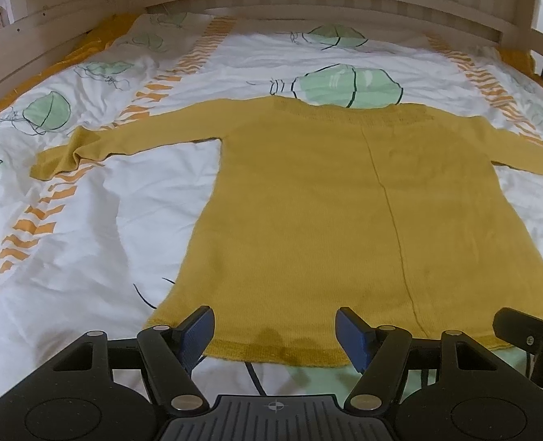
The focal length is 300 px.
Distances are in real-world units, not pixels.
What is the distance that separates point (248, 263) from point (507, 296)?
257 mm

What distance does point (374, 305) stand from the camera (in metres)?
0.237

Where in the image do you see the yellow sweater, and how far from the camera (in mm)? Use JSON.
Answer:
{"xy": [339, 224], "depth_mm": 306}

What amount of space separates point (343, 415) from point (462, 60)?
3.800ft

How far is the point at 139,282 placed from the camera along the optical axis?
256 millimetres

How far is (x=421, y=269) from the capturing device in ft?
0.851

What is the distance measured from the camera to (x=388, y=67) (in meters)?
0.680

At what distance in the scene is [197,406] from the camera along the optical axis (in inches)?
2.24

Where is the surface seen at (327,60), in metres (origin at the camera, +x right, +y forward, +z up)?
(0.148, 0.722, 0.432)

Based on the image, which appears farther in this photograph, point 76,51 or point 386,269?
point 76,51

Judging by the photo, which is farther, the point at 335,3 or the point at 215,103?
the point at 335,3

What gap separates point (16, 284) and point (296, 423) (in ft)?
0.869

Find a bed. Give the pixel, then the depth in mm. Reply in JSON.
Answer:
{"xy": [76, 257], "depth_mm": 244}

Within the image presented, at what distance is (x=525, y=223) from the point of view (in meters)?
0.292

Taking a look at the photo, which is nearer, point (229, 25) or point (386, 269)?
point (386, 269)

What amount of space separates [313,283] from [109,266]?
190 millimetres

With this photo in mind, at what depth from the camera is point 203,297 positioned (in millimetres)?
248

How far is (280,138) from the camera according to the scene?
1.435 feet

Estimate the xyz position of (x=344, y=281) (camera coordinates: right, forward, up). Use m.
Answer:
(0.064, 0.257, -0.053)
